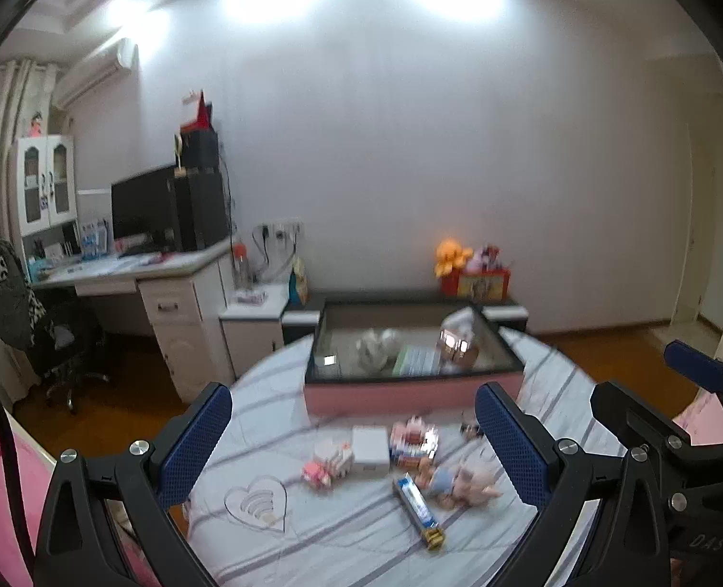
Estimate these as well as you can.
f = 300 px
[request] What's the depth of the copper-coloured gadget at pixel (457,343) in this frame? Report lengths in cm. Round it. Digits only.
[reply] 40
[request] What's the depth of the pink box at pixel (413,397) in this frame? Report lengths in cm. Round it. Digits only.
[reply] 33
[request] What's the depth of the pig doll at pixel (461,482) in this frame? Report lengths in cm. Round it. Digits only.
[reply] 21
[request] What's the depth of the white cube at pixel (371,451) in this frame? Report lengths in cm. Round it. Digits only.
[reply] 26
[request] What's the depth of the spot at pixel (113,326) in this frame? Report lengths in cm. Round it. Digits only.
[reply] 171
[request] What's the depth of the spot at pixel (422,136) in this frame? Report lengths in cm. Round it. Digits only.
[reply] 130
